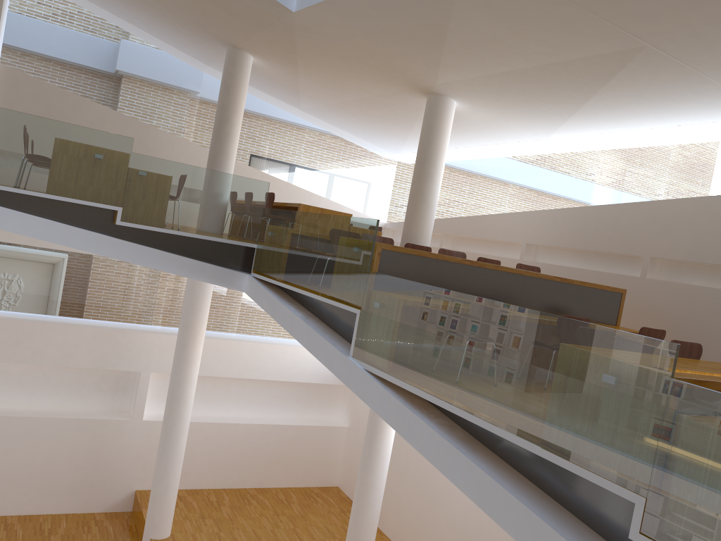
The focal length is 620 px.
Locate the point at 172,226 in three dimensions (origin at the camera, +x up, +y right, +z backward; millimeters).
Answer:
(501, -2145, -7112)

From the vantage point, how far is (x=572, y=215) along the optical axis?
8.76 metres

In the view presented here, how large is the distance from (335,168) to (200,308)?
458cm

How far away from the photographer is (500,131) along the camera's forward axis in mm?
9705

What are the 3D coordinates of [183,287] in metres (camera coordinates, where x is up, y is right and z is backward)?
(-0.33, -3.38, -11.91)

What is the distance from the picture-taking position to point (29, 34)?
406 inches

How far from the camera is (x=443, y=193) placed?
39.0 feet

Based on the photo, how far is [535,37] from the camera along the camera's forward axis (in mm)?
6103

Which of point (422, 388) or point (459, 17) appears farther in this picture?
point (459, 17)

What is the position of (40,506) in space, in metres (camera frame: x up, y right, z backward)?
(-4.16, -5.63, -10.99)

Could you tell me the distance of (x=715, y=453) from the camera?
2.80m

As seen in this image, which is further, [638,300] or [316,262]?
[638,300]

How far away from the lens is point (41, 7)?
1035 cm

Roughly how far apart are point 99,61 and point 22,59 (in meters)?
1.19

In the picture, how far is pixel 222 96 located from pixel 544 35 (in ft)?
18.1

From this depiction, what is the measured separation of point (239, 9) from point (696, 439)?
7408mm

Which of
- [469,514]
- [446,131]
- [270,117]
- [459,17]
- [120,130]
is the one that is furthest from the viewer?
[270,117]

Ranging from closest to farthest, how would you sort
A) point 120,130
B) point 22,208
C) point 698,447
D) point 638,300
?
1. point 698,447
2. point 22,208
3. point 638,300
4. point 120,130

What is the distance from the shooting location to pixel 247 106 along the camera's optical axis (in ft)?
39.6

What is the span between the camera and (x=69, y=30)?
34.6 ft

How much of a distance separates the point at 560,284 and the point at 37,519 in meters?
9.75

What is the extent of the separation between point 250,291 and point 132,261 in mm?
1367

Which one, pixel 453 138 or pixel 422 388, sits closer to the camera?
pixel 422 388
